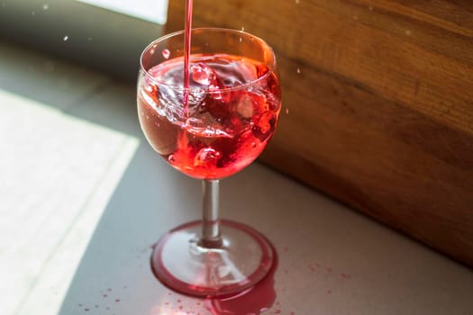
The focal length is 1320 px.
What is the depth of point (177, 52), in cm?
75.6
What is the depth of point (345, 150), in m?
0.800
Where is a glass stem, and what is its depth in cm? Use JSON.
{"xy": [210, 216], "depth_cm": 78.0}
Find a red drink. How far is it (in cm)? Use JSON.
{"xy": [210, 113], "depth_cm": 70.9}
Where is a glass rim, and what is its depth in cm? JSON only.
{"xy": [203, 88], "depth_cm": 73.7}
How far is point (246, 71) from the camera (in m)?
0.753
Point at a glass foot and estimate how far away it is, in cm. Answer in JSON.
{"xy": [212, 262], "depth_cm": 78.1}
